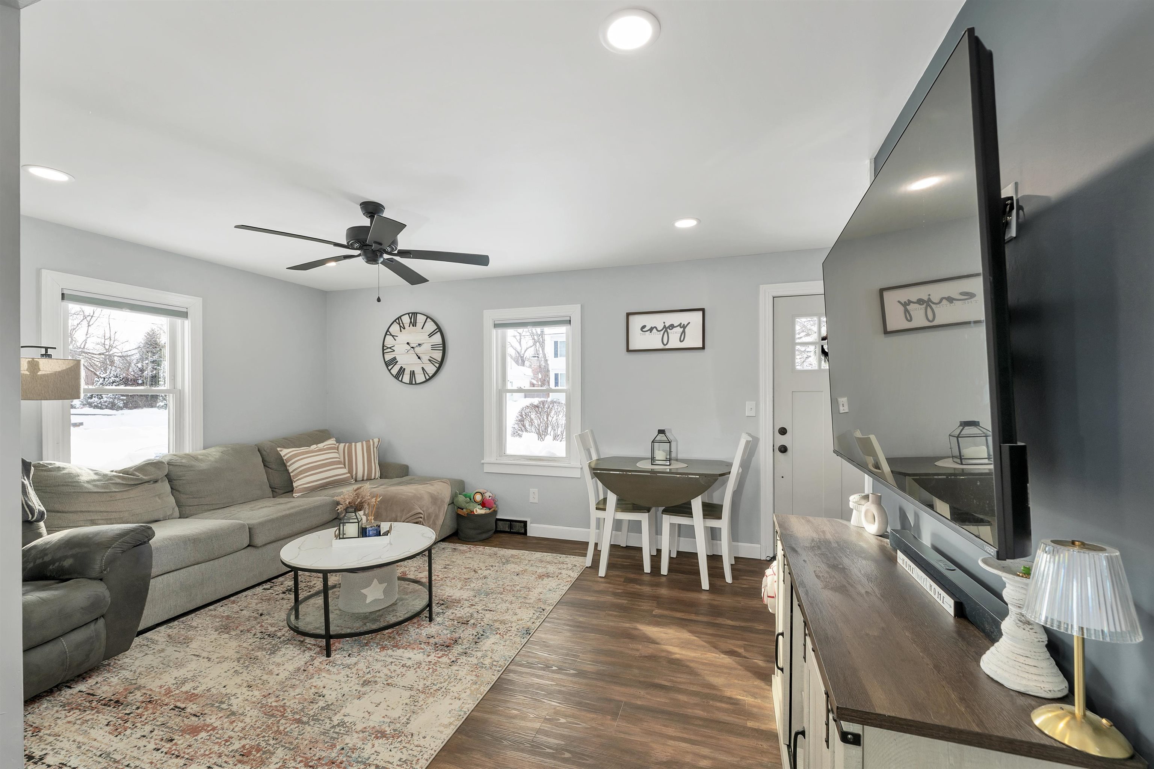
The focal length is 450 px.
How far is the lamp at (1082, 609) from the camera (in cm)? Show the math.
Edges: (1093, 543), (1074, 748)
Actual span ≈ 35.7 cm
Apparent span = √((1093 - 1074)² + (748 - 543)²) = 206 px
Depth = focal length × actual span / apparent span = 450 × 35.7 / 206 = 78.0 cm
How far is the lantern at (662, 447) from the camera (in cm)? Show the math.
Edges: (663, 428), (661, 465)
Actual span ≈ 28.8 cm
Apparent span = √((663 - 661)² + (465 - 428)²) = 37 px
Depth = focal length × actual span / apparent span = 450 × 28.8 / 37 = 350.3 cm
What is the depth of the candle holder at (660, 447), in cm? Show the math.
Edges: (662, 428), (662, 465)
Actual span ≈ 28.8 cm
Apparent span = 465 - 428 = 37 px
Depth = focal length × actual span / apparent span = 450 × 28.8 / 37 = 350.3 cm
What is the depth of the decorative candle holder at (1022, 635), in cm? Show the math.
Edges: (989, 557), (1031, 695)
Actual span ≈ 29.5 cm
Apparent span = √((1031 - 989)² + (695 - 557)²) = 144 px
Depth = focal length × actual span / apparent span = 450 × 29.5 / 144 = 92.2 cm
